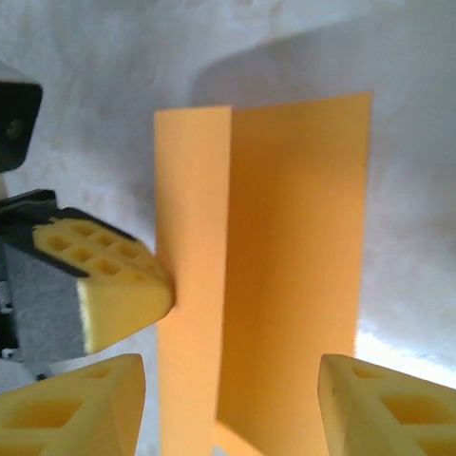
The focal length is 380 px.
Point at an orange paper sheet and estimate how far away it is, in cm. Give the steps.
Position in the image: (260, 187)
Edge pixels: (172, 275), (359, 275)
Span in the image = 359 - 172 = 187 px
Physical span ≈ 7.8 cm
Depth = focal length · physical span / span in the image = 380 · 7.8 / 187 = 15.9 cm
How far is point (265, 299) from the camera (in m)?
0.18
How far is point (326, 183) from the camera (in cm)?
14.6
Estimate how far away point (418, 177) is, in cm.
12.0
